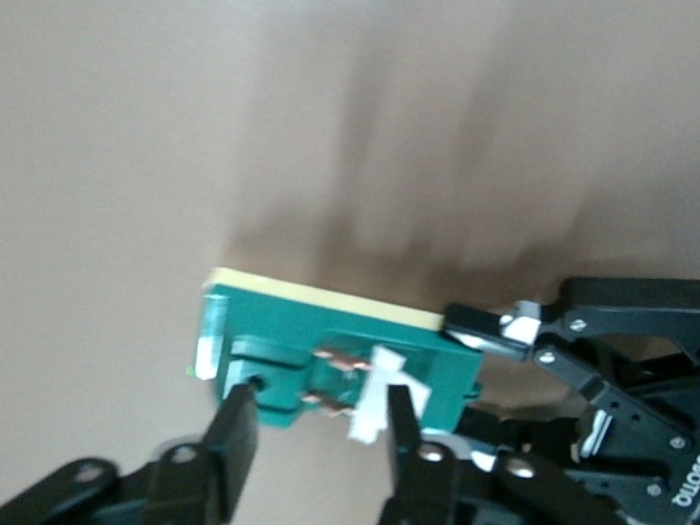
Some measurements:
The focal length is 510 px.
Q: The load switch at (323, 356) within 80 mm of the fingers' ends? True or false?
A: true
